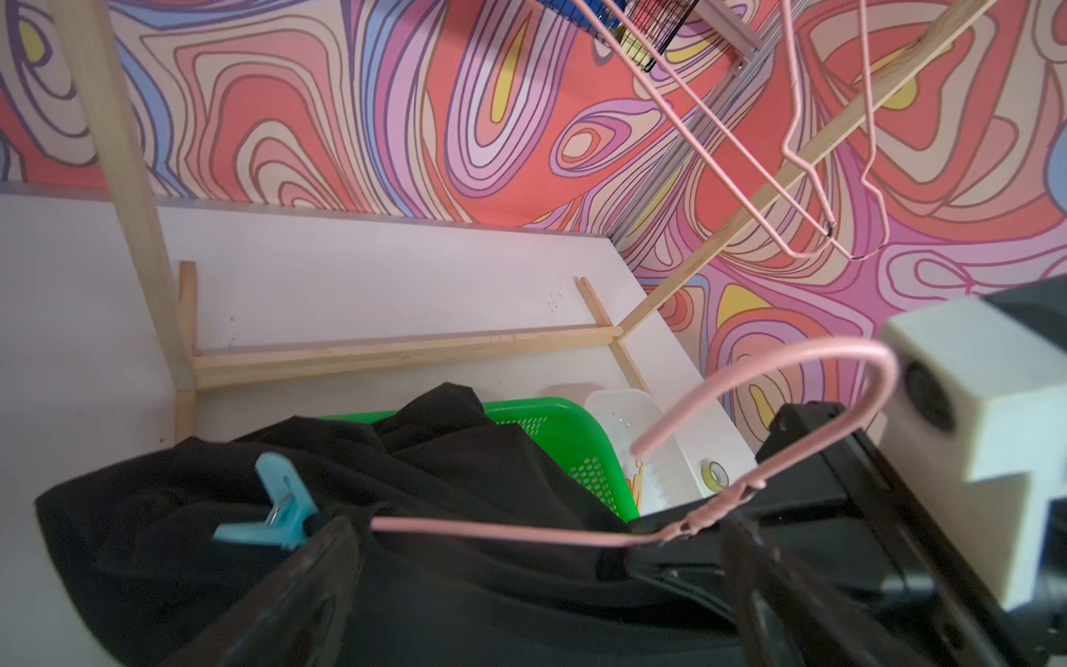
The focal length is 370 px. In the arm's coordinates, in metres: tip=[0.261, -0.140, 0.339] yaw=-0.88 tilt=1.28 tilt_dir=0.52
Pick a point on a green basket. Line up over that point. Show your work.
Green basket: pixel (557, 422)
Where the gripper would land: (341, 655)
Gap right in the picture ≈ 0.165 m
Gap up in the picture ≈ 0.204 m
Picture right, in the arm's axes = (cos(yaw), sin(yaw)) = (cos(-0.88), sin(-0.88)) = (0.637, -0.771)
Picture up, in the arm's axes = (-sin(yaw), cos(yaw)) = (0.771, 0.637)
Move = gap right × picture right + gap up × picture up = 0.165 × (0.637, -0.771) + 0.204 × (0.771, 0.637) = (0.262, 0.003) m
Goal = tip + move = (0.261, -0.140) + (0.262, 0.003) = (0.523, -0.137) m
Distance to move = √(0.262² + 0.003²) = 0.262 m
Lined up before moving (within 0.02 m)? 0.262 ≥ 0.02, so no
